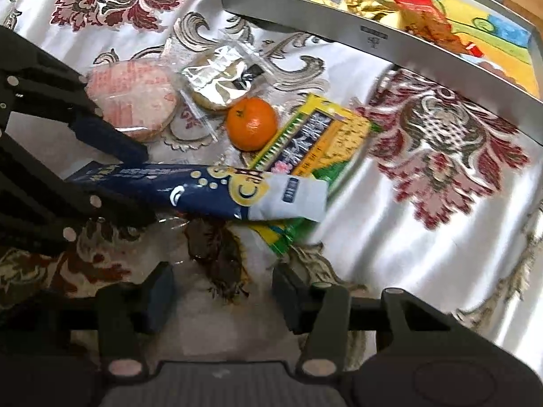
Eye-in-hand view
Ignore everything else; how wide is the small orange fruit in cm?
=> 3.5
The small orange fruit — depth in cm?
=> 21.1
